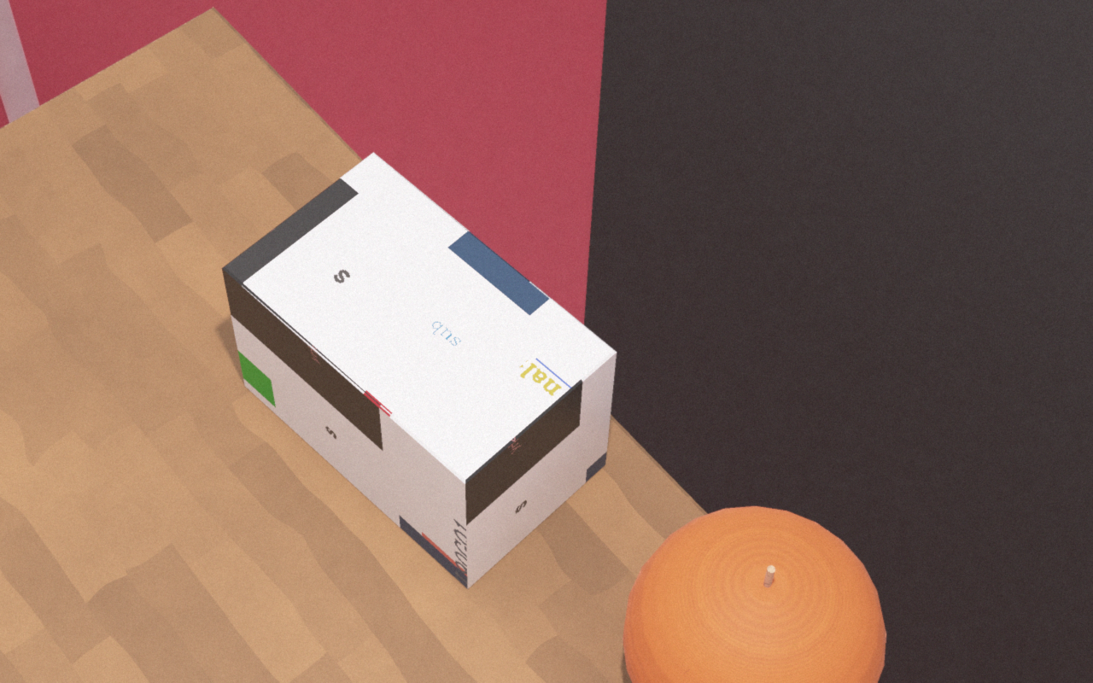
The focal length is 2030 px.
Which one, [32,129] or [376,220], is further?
[32,129]

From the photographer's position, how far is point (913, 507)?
3.633ft

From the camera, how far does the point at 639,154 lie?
1.136m

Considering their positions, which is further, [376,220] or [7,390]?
[7,390]

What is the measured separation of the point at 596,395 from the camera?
2.209 feet

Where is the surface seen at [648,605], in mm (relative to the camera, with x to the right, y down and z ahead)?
(32, 82, 630)

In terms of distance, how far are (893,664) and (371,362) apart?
669 mm

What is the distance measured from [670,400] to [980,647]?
0.261 meters

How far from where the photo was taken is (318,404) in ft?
2.267

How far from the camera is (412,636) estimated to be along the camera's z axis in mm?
689

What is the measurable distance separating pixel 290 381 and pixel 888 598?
59.1cm

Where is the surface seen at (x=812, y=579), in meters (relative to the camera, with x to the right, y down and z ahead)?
(0.081, 0.073, 0.620)

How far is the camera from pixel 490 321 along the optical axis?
66.6 centimetres

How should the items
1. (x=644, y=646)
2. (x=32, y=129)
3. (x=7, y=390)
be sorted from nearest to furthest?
1. (x=644, y=646)
2. (x=7, y=390)
3. (x=32, y=129)

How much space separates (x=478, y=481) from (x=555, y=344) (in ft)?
0.176

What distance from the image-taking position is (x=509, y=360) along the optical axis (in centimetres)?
65.8

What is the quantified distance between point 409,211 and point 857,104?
317mm

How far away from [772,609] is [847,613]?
25 mm

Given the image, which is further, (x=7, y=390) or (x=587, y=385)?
(x=7, y=390)

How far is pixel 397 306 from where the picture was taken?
0.669 meters

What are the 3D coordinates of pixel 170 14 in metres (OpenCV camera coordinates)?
(-0.335, -0.292, 1.810)

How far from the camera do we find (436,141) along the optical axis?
1739mm

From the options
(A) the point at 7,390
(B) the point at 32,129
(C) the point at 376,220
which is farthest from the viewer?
(B) the point at 32,129
